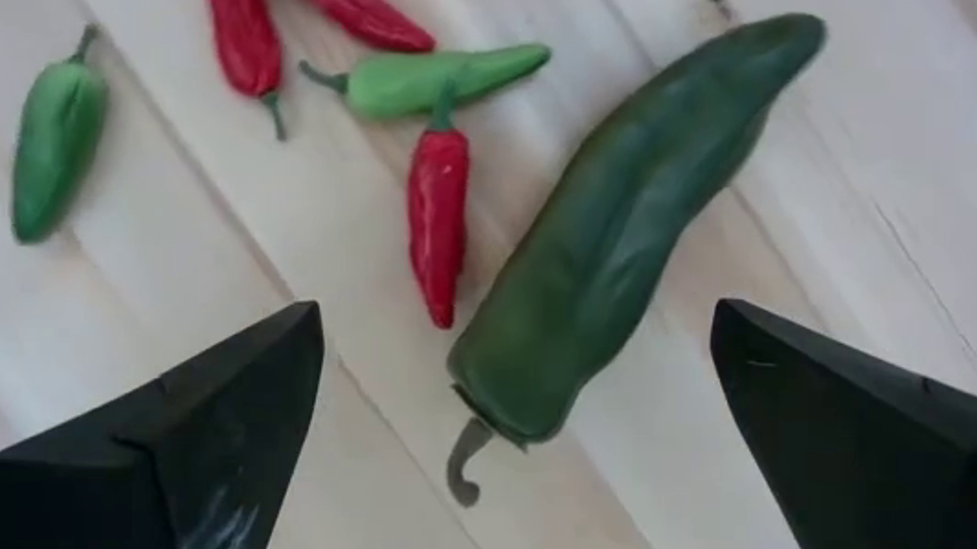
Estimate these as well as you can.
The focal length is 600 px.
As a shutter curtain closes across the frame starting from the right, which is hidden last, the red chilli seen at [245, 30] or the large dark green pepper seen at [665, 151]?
the red chilli
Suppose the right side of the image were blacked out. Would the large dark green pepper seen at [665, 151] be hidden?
yes
